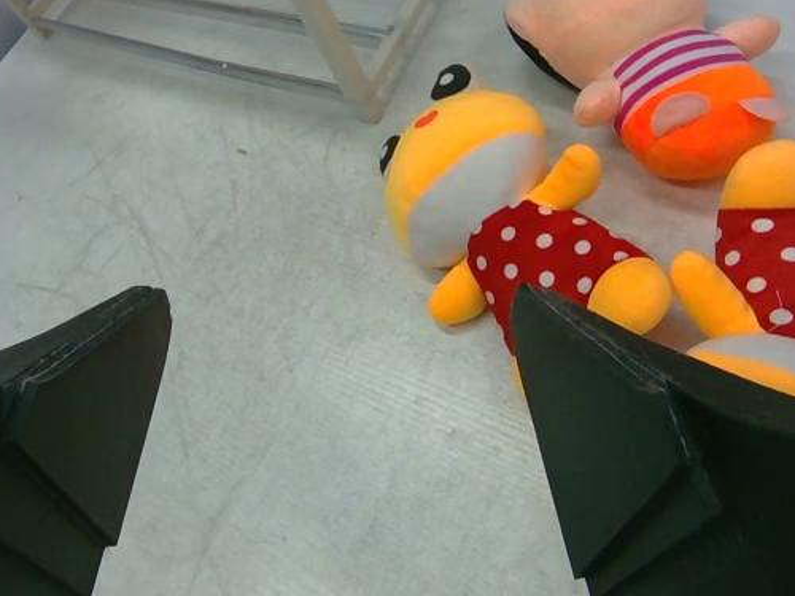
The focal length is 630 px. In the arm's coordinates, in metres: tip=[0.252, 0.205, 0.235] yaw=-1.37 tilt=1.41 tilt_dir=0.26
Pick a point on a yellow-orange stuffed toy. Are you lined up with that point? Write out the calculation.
Yellow-orange stuffed toy: at (773, 298)
Spot straight below the gripper: (489, 453)
Gap right in the image: about 0.141 m
Gap up in the image: about 0.048 m
Image right, in the arm's axes = (cos(yaw), sin(yaw)) = (cos(-1.37), sin(-1.37)) = (0.199, -0.980)
Image up, in the arm's axes = (-sin(yaw), cos(yaw)) = (0.980, 0.199)
Move = gap right * image right + gap up * image up = 0.141 * (0.199, -0.980) + 0.048 * (0.980, 0.199) = (0.075, -0.129) m
Goal = tip + move = (0.252, 0.205) + (0.075, -0.129) = (0.327, 0.076) m
Length of the move = sqrt(0.075^2 + (-0.129)^2) = 0.149 m
Lined up (within 0.02 m)? 0.149 >= 0.02, so no
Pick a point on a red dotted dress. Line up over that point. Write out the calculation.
Red dotted dress: at (557, 250)
Spot straight below the gripper: (489, 453)
Gap right in the image: about 0.054 m
Gap up in the image: about 0.087 m
Image right, in the arm's axes = (cos(yaw), sin(yaw)) = (cos(-1.37), sin(-1.37)) = (0.199, -0.980)
Image up, in the arm's axes = (-sin(yaw), cos(yaw)) = (0.980, 0.199)
Move = gap right * image right + gap up * image up = 0.054 * (0.199, -0.980) + 0.087 * (0.980, 0.199) = (0.096, -0.036) m
Goal = tip + move = (0.252, 0.205) + (0.096, -0.036) = (0.348, 0.169) m
Length of the move = sqrt(0.096^2 + (-0.036)^2) = 0.103 m
Lined up before moving (within 0.02 m)? 0.103 >= 0.02, so no
